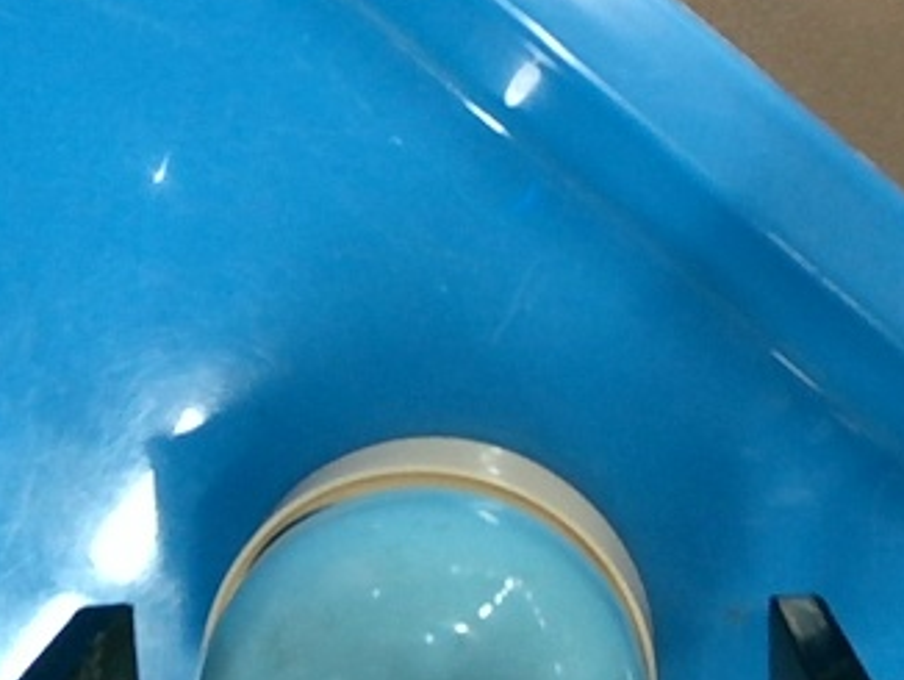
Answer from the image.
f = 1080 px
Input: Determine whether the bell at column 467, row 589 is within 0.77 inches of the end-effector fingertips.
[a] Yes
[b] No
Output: b
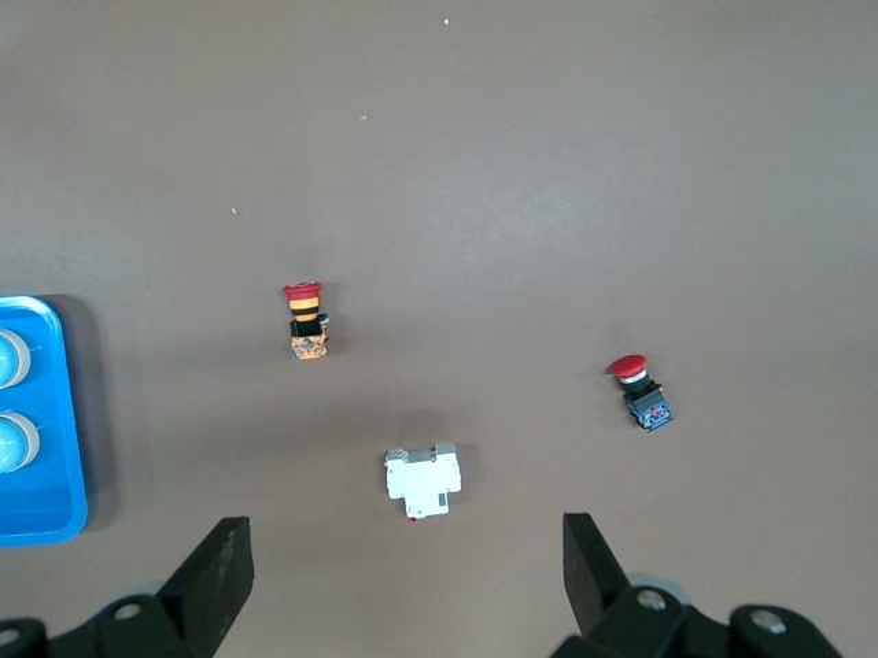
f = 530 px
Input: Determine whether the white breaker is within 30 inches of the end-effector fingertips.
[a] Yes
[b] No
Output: a
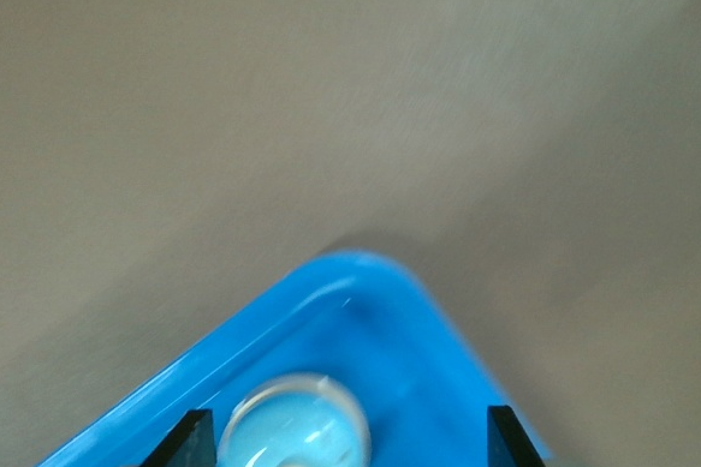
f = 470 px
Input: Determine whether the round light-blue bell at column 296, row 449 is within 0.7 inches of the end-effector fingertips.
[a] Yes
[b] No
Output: b
